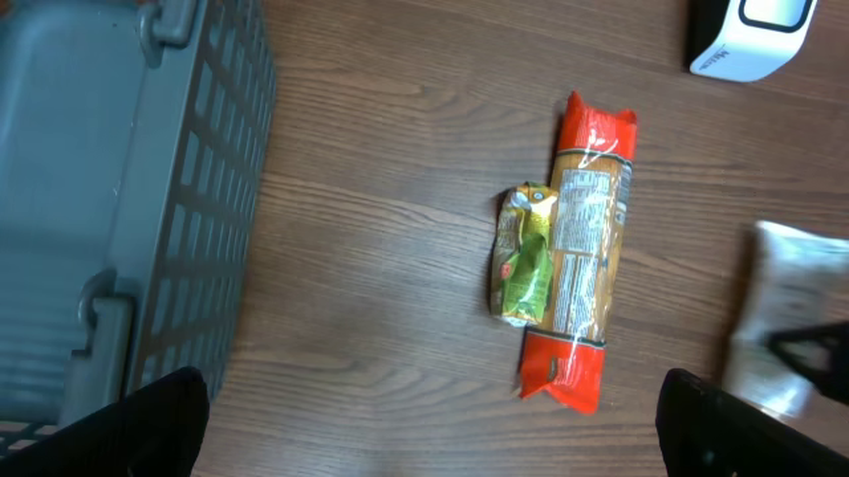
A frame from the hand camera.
[request] What is the projected distance from the fingertips to the grey plastic basket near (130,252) along the approach direction?
[reply] 8.5 cm
[request] Is the grey plastic basket sitting left or right of the fingertips?
[reply] Left
[request] Before grasping the packet near (590,178), does the gripper need to go left? (yes/no)
[reply] No
[request] Would a 50 cm advance of the TCP along its approach vector fall short of the packet near (590,178)? (yes/no)
[reply] No
